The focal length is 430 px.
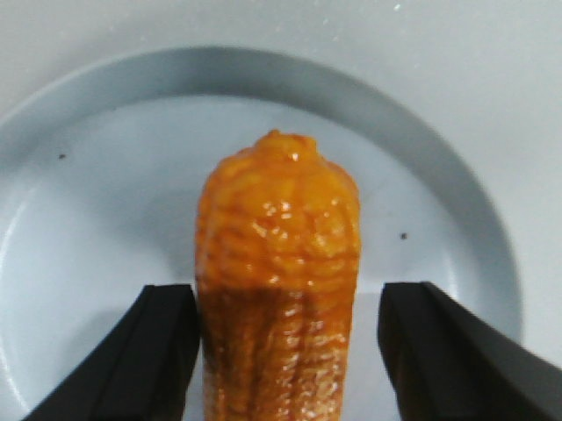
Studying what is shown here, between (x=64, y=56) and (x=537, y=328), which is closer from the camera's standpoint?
(x=64, y=56)

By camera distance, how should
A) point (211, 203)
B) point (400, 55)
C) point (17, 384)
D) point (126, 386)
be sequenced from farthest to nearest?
point (17, 384)
point (400, 55)
point (211, 203)
point (126, 386)

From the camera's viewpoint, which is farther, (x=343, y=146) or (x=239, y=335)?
(x=343, y=146)

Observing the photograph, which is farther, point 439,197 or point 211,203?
point 439,197

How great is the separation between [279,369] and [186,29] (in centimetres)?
9.8

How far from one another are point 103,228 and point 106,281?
18mm

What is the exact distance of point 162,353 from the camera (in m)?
0.085

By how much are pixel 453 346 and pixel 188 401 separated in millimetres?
98

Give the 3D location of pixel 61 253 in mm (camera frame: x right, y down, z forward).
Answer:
(-70, 17, 140)

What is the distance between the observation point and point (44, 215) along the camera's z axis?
13.6 centimetres

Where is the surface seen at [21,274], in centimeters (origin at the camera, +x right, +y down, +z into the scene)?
(-8.3, 2.4, 14.1)

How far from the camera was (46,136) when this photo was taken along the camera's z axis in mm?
130

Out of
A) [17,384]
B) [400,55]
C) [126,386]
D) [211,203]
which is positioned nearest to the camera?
[126,386]

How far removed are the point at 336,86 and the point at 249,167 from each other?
46 mm

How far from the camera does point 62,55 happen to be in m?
0.130

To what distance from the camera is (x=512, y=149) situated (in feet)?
0.446

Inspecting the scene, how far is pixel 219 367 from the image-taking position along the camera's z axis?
108 millimetres

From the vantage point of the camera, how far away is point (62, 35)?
5.06 inches

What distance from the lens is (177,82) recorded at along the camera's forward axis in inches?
5.00

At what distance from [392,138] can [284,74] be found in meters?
0.039

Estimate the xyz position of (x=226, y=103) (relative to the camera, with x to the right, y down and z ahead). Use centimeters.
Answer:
(-1.5, -2.9, 13.0)

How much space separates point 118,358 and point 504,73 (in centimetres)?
12.8

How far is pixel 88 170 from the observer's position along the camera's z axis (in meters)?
0.133
